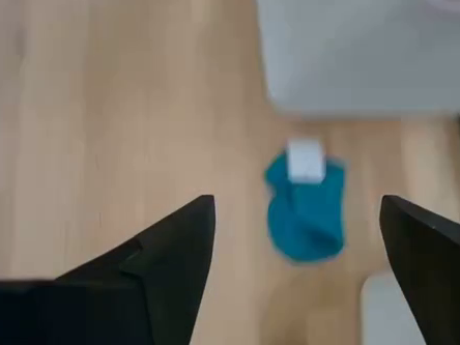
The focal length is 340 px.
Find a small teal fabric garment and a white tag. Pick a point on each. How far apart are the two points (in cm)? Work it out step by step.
Small teal fabric garment: at (306, 207), depth: about 31.3 cm
White tag: at (306, 163), depth: about 34.4 cm
Offset across the image: about 4.1 cm
Depth offset = 34.4 - 31.3 = 3.1 cm
Total distance = sqrt(offset across the image^2 + depth offset^2) = sqrt(4.1^2 + 3.1^2) = 5.1 cm
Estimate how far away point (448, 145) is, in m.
0.425
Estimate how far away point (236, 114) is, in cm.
34.4
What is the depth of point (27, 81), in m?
0.287
